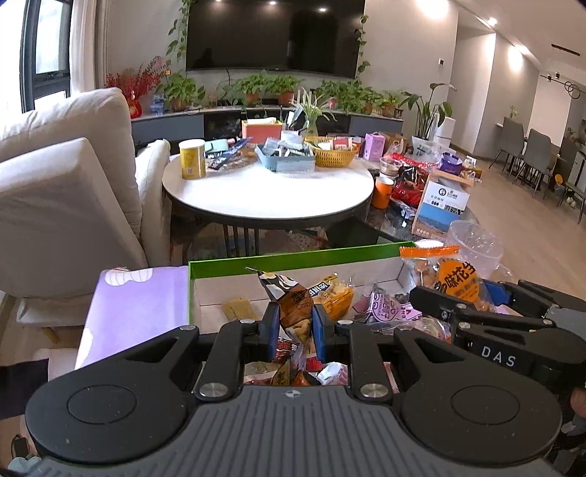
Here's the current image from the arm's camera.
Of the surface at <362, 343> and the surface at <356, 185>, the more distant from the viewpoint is the surface at <356, 185>.
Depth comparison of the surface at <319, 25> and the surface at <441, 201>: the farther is the surface at <319, 25>.
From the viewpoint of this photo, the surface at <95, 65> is 133.8 cm away.
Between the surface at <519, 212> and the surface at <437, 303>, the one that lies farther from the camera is the surface at <519, 212>.
